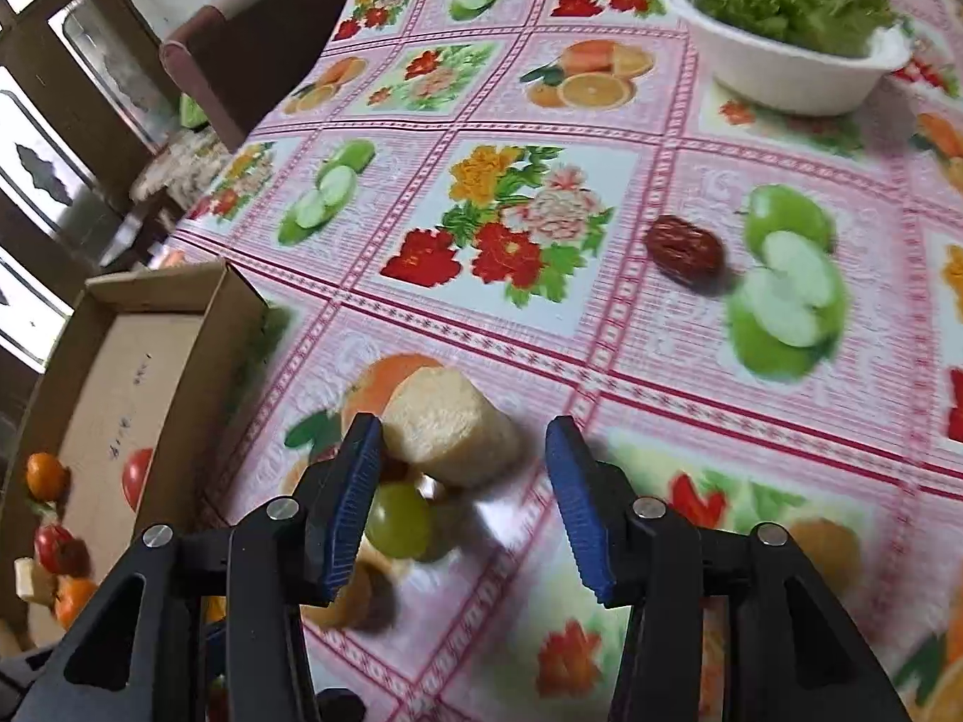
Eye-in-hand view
Q: If something were placed exactly halfway between the pale beige fruit chunk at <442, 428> and the orange fruit at <588, 91>, would it appear to the right of the pale beige fruit chunk?
A: yes
Q: Would the NumPy slice img[:, :img.shape[1] // 2] include the wrinkled dark-red date?
A: no
Q: Would it be false to say the wrinkled dark-red date is to the right of the green grape at <399, 527> from the camera's view?
A: no
Q: Does reaching the wrinkled dark-red date with the camera take a longer move than reaching the orange fruit at <588, 91>?
A: no
Q: If we keep only the pixel columns to the right of the pale beige fruit chunk's center, is the orange fruit at <588, 91>'s center kept?
A: yes
Q: Would the white bowl at <777, 75> mostly fit inside a crop of the image's right half?
A: yes
